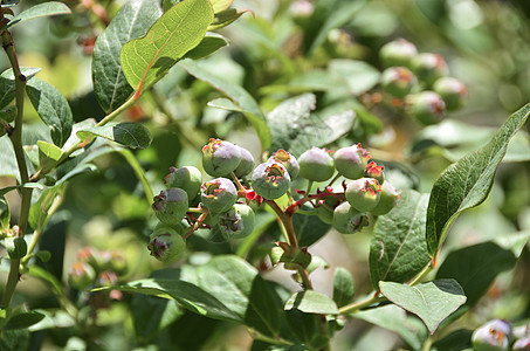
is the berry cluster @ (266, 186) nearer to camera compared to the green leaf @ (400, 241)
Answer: Yes
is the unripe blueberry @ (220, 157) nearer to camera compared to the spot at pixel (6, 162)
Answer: Yes
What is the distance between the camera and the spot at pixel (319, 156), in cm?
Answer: 26 cm
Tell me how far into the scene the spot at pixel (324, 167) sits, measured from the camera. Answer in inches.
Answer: 10 in
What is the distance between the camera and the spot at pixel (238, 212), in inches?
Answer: 10 in
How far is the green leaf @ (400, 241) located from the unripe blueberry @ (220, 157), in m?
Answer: 0.07 m
